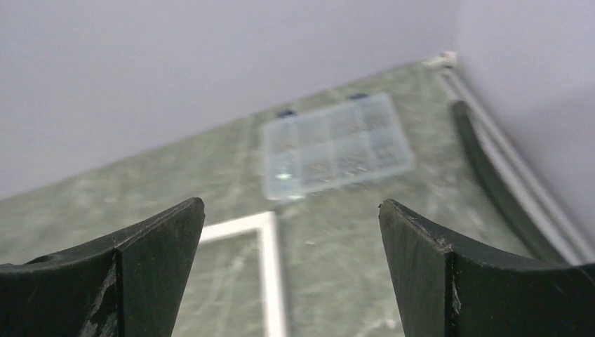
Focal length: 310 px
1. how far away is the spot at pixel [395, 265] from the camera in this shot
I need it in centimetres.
12.5cm
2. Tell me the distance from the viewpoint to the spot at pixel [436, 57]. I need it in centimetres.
53.4cm
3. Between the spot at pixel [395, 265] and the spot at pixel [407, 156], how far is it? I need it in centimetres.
29.2cm
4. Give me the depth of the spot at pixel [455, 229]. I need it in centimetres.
36.8cm
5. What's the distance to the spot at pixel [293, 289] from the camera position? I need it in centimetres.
37.8cm
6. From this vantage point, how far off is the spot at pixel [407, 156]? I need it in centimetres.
39.5cm
